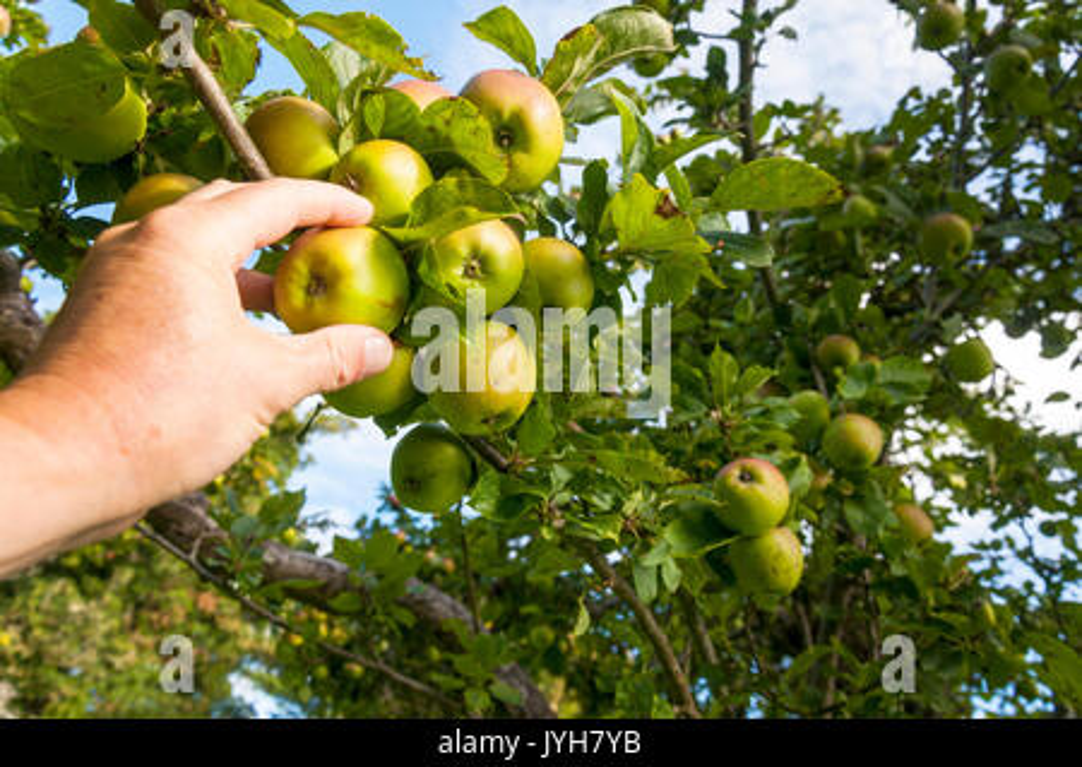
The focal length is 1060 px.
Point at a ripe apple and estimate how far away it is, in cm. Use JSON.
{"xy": [342, 280], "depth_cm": 49.6}
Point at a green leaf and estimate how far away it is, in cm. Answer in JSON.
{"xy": [775, 186], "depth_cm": 58.8}
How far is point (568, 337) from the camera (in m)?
0.606
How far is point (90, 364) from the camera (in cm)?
42.7
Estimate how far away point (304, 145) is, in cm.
54.7
